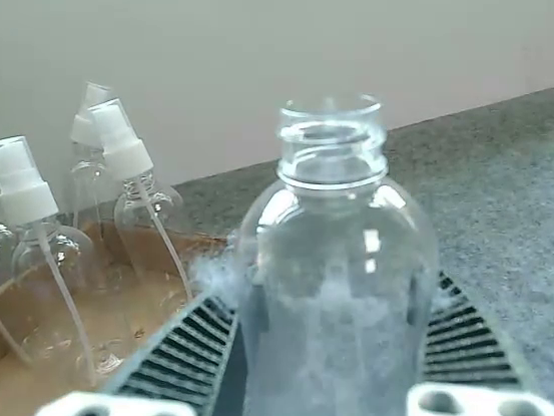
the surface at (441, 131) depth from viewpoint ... 47.5cm.
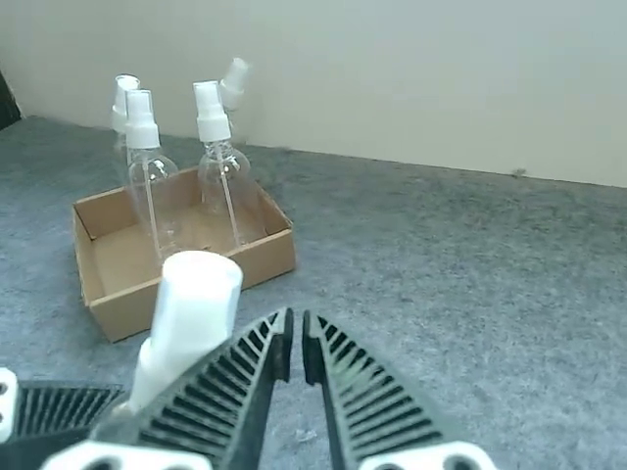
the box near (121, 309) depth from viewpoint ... 30.5cm.
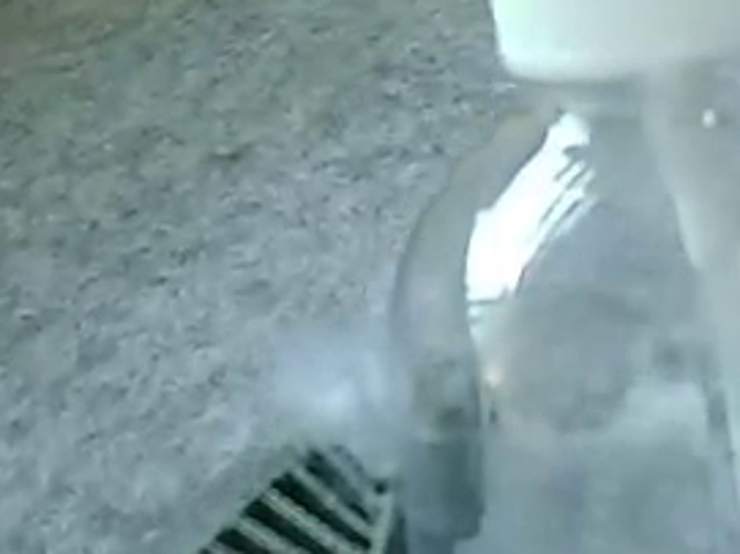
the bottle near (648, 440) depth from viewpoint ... 8.6cm.
